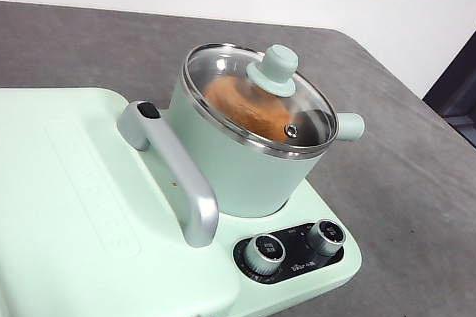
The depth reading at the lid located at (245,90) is 42.9 cm.
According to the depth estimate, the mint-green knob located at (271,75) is 40.8 cm from the camera.
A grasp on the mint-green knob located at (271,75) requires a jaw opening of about 4.4 cm.
